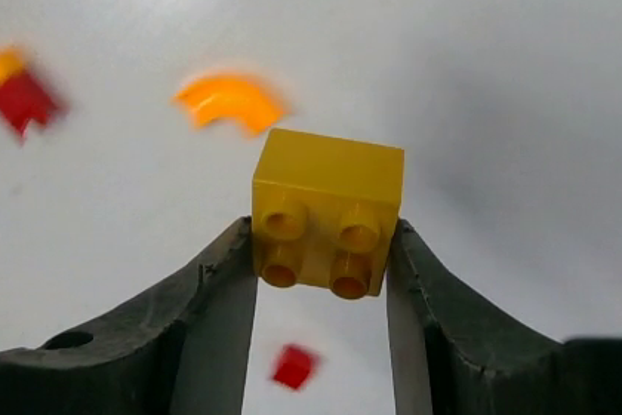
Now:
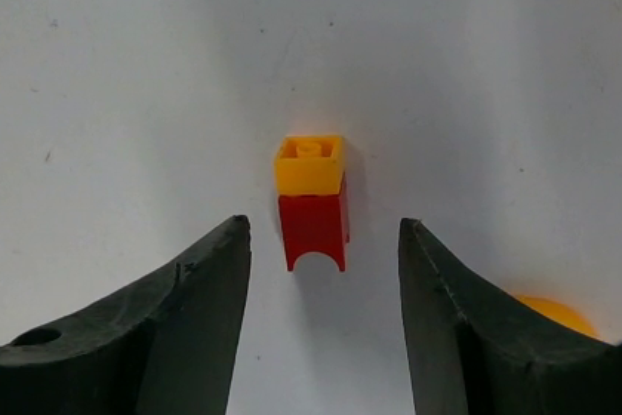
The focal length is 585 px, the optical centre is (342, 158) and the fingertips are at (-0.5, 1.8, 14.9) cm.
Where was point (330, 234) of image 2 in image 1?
[35, 99]
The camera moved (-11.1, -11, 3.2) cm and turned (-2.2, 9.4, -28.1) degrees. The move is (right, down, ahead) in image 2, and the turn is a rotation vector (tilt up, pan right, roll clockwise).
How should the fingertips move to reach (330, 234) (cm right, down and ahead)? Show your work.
Same point in image 1: (35, 99)
Lens distortion: small
Corrected for the turn = (35, 99) rotated by (2.2, -9.4, 28.1) degrees = (-20, -108)
Disparity in x = -20 - 330 = -350 px
Pixels from centre = -20 - 342 = -362 px
Depth = (focal length * move right - pixels from centre * move ahead) / disparity = (585 * (-11.1) - (-362) * 3.2) / (-350) = (-6493.5 - (-1158.4)) / (-350) = -5335.1 / (-350) = 15.2 cm
Right of the camera = (x - centre x) * depth / focal length = (330 - 342) * 15.2 / 585 = -0.3 cm
Down from the camera = (y - centre y) * depth / focal length = (234 - 158) * 15.2 / 585 = 2.0 cm
Offset = (right, down, depth) - fingertips = (-0.3, 2.0, 15.2) - (-0.5, 1.8, 14.9) = (0.2, 0.2, 0.3) cm
Between the fingers? yes
